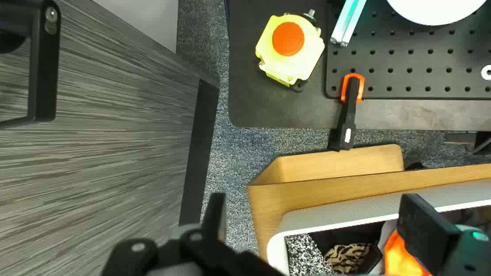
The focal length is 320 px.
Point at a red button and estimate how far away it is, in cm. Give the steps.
Location: (289, 48)
Edge pixels: (288, 22), (288, 56)
Size in pixels = 56 − 22 = 34 px
Real size ≈ 4.6 cm
Distance from the camera = focal length × real size ÷ size in pixels = 320 × 4.6 ÷ 34 = 43.3 cm
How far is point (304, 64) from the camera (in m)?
0.46
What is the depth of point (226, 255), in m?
0.10
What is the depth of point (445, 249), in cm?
12.4
